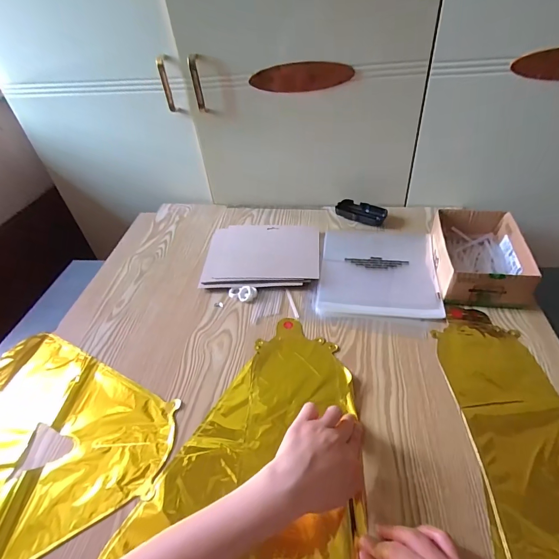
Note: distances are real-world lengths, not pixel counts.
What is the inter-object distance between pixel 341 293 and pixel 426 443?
265 millimetres

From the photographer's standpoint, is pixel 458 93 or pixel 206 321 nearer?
pixel 206 321

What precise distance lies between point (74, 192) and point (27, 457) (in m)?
0.86

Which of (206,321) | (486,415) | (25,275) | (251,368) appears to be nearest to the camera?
(486,415)

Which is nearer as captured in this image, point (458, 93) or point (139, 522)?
point (139, 522)

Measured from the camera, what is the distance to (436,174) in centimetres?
92.7

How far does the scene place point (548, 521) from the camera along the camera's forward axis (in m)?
0.35

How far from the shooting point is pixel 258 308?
60.4cm

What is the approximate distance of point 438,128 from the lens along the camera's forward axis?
2.828ft

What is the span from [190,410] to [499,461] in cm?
38.2

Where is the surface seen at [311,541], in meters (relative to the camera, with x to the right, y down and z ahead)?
(0.033, 0.269, 0.355)

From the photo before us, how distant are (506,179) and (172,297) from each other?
2.785ft

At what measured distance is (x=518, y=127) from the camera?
797 millimetres

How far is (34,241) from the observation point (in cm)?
101.0

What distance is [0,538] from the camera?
38.1 cm

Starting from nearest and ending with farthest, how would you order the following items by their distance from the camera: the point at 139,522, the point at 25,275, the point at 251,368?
the point at 139,522 < the point at 251,368 < the point at 25,275

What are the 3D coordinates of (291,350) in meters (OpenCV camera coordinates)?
(0.018, 0.109, 0.532)

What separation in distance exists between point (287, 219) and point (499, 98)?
0.55 meters

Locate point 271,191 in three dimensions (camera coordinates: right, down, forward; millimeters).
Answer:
(-20, -217, 848)

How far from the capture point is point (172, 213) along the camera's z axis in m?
0.86

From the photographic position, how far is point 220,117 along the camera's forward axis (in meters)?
0.74

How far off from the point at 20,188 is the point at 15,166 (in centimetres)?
11.1

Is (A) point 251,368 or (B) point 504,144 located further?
(B) point 504,144
